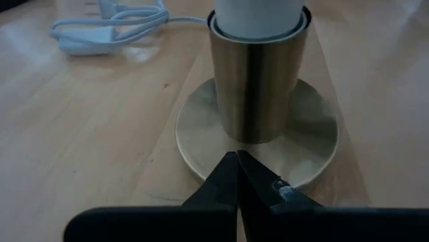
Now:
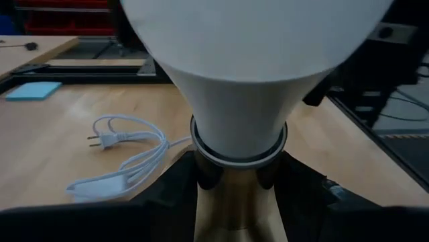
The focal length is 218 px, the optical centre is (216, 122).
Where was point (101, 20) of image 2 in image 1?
out of view
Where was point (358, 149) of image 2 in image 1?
out of view
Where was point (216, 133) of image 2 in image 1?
moved
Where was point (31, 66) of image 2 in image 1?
out of view
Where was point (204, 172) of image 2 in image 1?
on the gripper
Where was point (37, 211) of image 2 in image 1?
on the gripper
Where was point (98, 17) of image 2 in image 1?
out of view
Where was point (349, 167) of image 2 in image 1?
out of view
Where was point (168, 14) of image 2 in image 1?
out of view
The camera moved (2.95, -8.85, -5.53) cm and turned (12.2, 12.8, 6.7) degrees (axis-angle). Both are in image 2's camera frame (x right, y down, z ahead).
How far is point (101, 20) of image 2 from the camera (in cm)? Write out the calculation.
Match in image 1: out of view, so can't triangulate
Depth ≈ 275.4 cm
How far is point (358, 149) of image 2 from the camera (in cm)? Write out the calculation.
Match in image 1: out of view, so can't triangulate
Depth ≈ 34.4 cm
